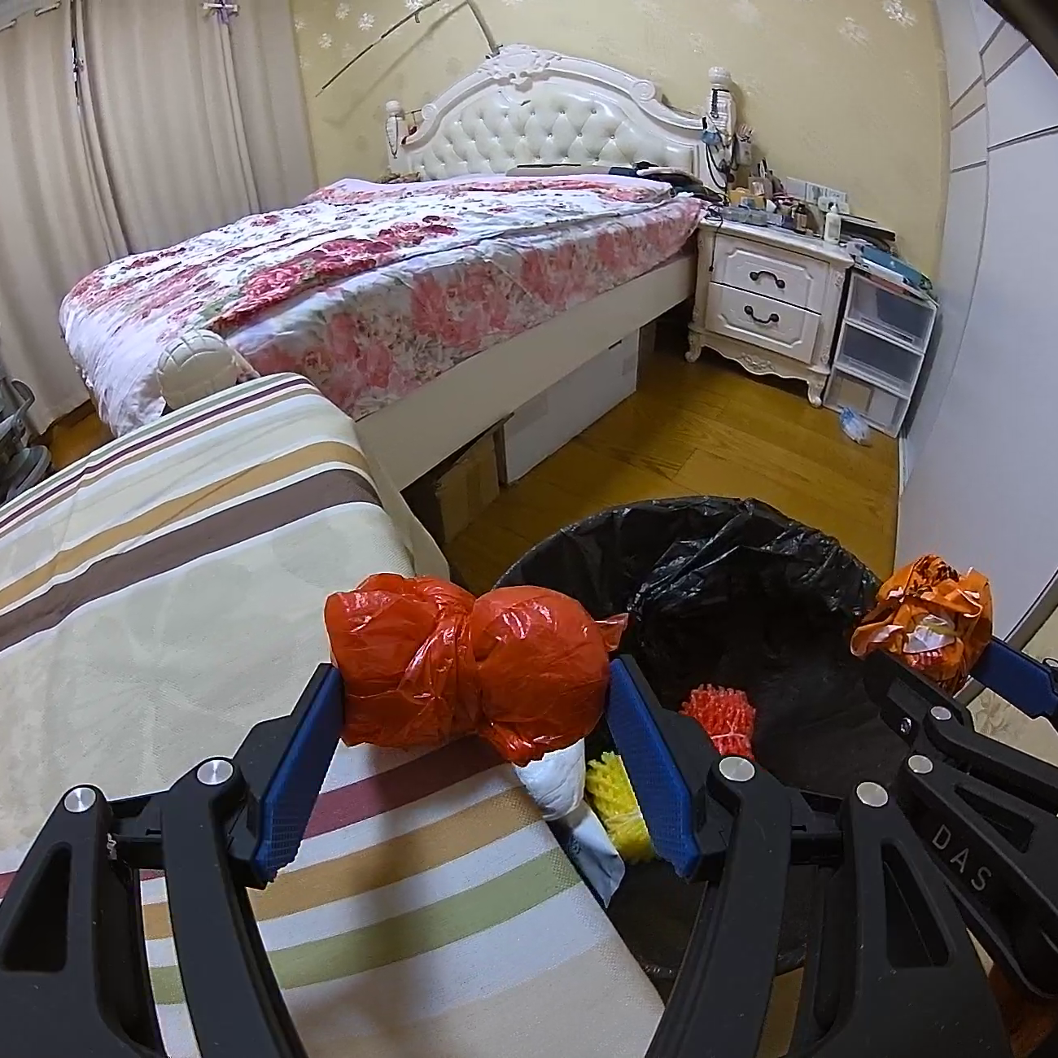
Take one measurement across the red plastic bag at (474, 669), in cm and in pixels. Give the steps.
Real size ≈ 6.5 cm
Edge pixels: (333, 653), (606, 685)
Size in pixels = √((606 − 333)² + (685 − 653)²) = 275 px
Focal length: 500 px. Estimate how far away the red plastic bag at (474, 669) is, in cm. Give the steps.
Depth = focal length × real size / size in pixels = 500 × 6.5 / 275 = 11.8 cm
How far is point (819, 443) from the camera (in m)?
1.238
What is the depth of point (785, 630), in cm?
27.9
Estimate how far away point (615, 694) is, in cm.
10.9
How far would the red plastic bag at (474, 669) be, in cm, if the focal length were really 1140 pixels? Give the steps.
Depth = focal length × real size / size in pixels = 1140 × 6.5 / 275 = 26.9 cm
